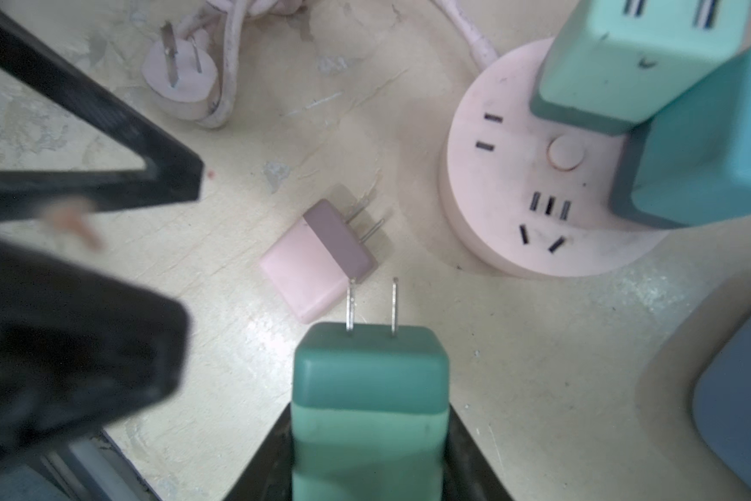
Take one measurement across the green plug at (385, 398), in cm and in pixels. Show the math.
Real span ≈ 3.9 cm
Edge pixels: (291, 398), (449, 398)
Apparent span = 449 - 291 = 158 px
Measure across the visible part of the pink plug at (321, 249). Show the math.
Real span ≈ 3.7 cm
Edge pixels: (295, 223), (351, 279)
Apparent span = √((351 - 295)² + (279 - 223)²) = 79 px
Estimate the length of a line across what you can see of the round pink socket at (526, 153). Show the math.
Real span ≈ 9.6 cm
Edge pixels: (488, 66), (580, 276)
Apparent span = √((580 - 488)² + (276 - 66)²) = 229 px
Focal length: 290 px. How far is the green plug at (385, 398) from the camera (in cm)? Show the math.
Depth = focal length · real span / apparent span = 290 · 3.9 / 158 = 7.2 cm
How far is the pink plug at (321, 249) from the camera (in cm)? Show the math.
Depth = focal length · real span / apparent span = 290 · 3.7 / 79 = 13.6 cm
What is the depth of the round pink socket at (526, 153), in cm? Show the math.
Depth = focal length · real span / apparent span = 290 · 9.6 / 229 = 12.2 cm
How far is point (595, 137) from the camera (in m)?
0.12
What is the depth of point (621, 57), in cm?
9.0
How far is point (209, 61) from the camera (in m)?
0.16
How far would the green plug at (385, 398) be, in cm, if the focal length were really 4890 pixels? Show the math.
Depth = focal length · real span / apparent span = 4890 · 3.9 / 158 = 120.7 cm
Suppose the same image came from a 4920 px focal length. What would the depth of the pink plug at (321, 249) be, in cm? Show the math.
Depth = focal length · real span / apparent span = 4920 · 3.7 / 79 = 230.4 cm
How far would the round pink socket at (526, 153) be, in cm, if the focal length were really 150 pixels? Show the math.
Depth = focal length · real span / apparent span = 150 · 9.6 / 229 = 6.3 cm
